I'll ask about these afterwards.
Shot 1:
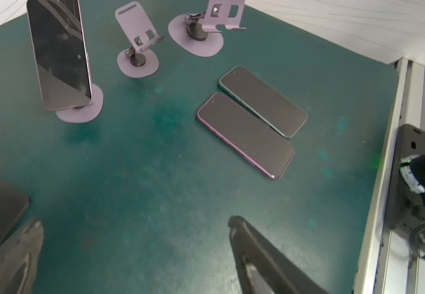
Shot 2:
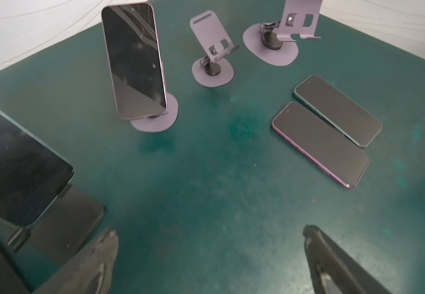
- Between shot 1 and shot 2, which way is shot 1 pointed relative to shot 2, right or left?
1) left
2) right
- 2
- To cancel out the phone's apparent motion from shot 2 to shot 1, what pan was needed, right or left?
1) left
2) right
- 1
